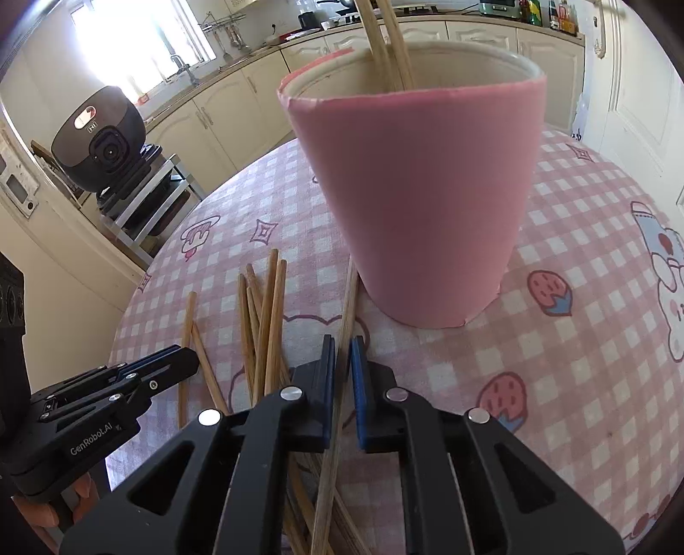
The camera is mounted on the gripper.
Question: What's the as-the-crow-flies distance from pixel column 521, row 284 to pixel column 307, row 425?
(a) 12 cm
(b) 7 cm
Answer: (a) 12 cm

Question: In this picture, how far from the camera is pixel column 521, row 284?
(a) 12 cm
(b) 7 cm
Answer: (a) 12 cm

Question: Work out which of pixel column 308, row 175 and pixel column 370, row 308 is closer to the camera.
(a) pixel column 308, row 175
(b) pixel column 370, row 308
Answer: (b) pixel column 370, row 308

Question: From the camera, how far is pixel column 213, row 87?
(a) 241 cm
(b) 112 cm
(c) 52 cm
(d) 24 cm
Answer: (b) 112 cm

Question: How far is pixel column 381, row 306 from where the picture was taken?
(a) 18 cm
(b) 13 cm
Answer: (b) 13 cm

Question: What distance separates pixel column 413, row 389 from the camera?
(a) 11 cm
(b) 18 cm
(c) 7 cm
Answer: (a) 11 cm

Question: What's the camera depth reading for pixel column 307, row 425?
(a) 4 cm
(b) 10 cm
(c) 7 cm
Answer: (c) 7 cm

Question: I want to know how far pixel column 370, row 308 is from pixel column 381, row 306. [cm] Round it.
Answer: 1 cm

